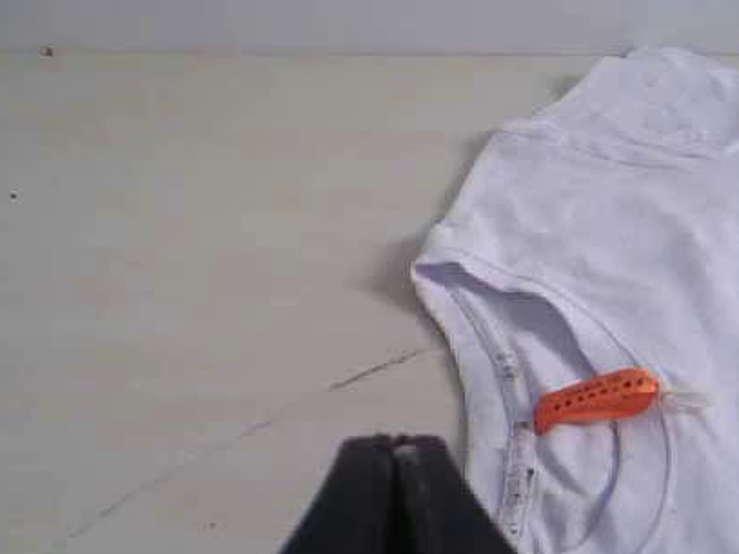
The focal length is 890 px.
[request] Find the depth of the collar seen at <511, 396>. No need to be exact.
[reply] about 15 inches
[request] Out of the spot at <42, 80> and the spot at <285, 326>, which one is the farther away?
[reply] the spot at <42, 80>
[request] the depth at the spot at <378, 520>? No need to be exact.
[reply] about 4 inches
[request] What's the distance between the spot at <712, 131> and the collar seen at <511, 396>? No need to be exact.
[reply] about 11 inches
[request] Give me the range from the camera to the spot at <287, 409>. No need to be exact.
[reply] about 15 inches
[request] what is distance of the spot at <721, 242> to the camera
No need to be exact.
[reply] about 19 inches
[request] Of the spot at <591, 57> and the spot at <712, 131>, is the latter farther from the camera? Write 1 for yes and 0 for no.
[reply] 0
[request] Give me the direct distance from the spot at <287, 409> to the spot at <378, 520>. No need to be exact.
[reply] about 11 inches
